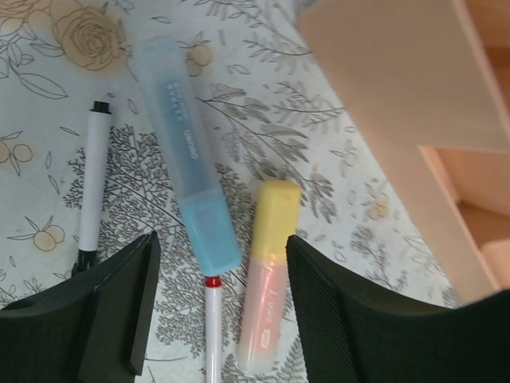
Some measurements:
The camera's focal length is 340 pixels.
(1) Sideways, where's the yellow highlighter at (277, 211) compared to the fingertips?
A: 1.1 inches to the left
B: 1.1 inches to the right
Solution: B
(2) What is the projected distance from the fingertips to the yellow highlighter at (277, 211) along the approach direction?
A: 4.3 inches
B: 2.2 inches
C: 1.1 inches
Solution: C
